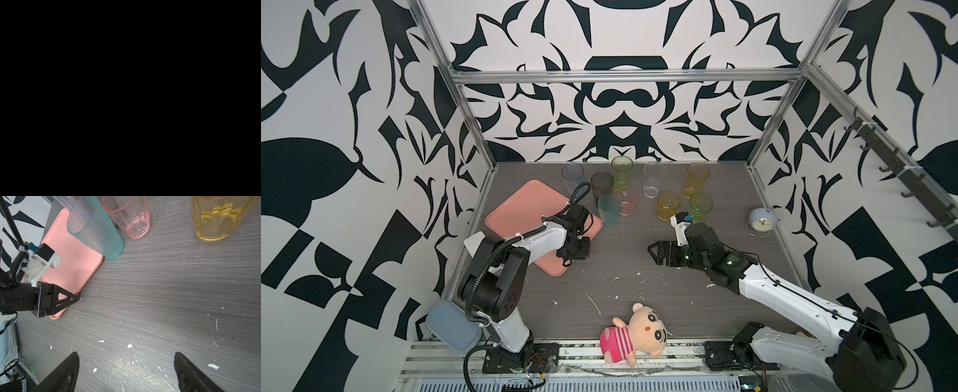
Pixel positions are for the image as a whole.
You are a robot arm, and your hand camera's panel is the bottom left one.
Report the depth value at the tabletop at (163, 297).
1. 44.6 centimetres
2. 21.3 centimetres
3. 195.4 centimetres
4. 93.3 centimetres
2
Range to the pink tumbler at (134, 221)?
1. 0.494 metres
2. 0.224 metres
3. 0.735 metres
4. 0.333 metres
2
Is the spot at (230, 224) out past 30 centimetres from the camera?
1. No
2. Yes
1
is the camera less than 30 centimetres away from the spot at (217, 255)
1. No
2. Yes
2
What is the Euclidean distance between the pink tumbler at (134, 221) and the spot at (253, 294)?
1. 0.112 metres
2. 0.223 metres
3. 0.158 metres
2
